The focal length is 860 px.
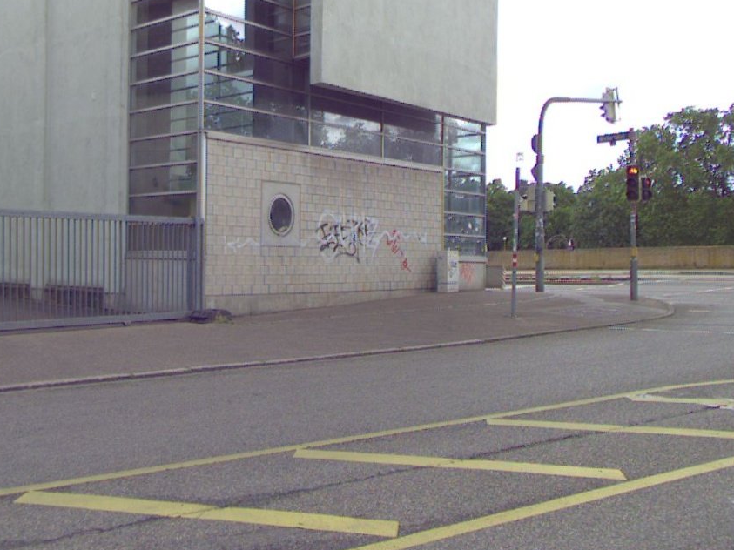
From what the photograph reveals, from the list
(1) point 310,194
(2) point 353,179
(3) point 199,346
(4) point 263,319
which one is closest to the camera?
(3) point 199,346

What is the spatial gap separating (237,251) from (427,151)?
8420mm

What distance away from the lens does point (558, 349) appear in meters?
12.3

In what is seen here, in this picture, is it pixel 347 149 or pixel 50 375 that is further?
pixel 347 149

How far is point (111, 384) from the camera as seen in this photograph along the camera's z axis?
902 centimetres

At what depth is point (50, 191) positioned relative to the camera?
65.1 feet

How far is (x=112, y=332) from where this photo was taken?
13243 mm

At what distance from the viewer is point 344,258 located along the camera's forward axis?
70.3 ft

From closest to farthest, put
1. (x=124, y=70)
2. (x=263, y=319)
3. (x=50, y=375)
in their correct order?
(x=50, y=375) < (x=263, y=319) < (x=124, y=70)

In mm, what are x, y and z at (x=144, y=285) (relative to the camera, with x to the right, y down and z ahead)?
(-4751, 240, 17964)

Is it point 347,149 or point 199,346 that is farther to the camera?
point 347,149

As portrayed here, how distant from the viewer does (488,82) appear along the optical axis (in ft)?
81.8

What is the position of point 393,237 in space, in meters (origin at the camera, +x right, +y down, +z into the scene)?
(0.65, -0.97, 23.20)

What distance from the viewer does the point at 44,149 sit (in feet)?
65.7

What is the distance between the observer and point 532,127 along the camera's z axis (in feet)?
90.9

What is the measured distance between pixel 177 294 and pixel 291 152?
440 cm

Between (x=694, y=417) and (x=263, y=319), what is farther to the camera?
(x=263, y=319)

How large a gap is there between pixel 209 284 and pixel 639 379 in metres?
9.92

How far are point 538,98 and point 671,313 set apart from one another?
11679 millimetres

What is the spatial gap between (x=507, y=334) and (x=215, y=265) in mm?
6229

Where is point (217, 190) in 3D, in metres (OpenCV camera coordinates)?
(-3.12, -1.70, 17.65)

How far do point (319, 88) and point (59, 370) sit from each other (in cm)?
1216

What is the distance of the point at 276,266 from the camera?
1932 cm
